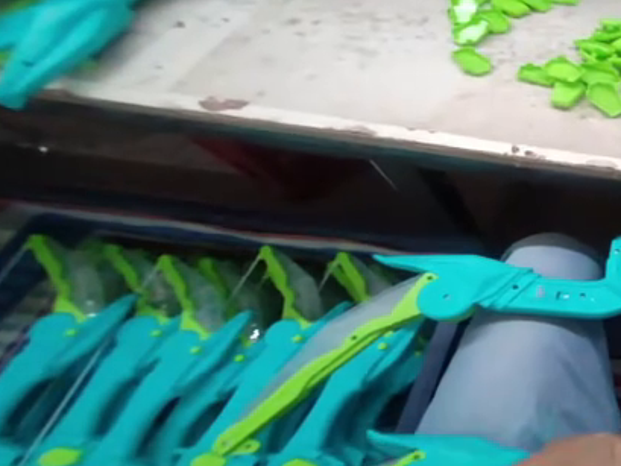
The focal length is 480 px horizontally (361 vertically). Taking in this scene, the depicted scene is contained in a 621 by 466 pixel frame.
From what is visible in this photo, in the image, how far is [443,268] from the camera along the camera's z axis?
448 mm

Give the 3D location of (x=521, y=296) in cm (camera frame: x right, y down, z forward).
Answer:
(14.0, 7.5, 39.7)

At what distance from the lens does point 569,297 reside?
383mm

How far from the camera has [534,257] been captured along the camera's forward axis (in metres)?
0.448

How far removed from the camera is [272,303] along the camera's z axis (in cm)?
89.4

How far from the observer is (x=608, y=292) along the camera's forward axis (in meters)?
0.365

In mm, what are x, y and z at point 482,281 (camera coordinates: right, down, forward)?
(114, 58, 418)

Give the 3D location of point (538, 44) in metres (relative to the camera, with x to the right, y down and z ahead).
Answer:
(0.160, -0.221, 0.407)

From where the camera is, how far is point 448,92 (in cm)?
41.5

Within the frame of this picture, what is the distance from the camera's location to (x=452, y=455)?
1.224 ft

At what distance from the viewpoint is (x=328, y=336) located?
0.471 meters

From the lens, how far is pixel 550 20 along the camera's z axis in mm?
416
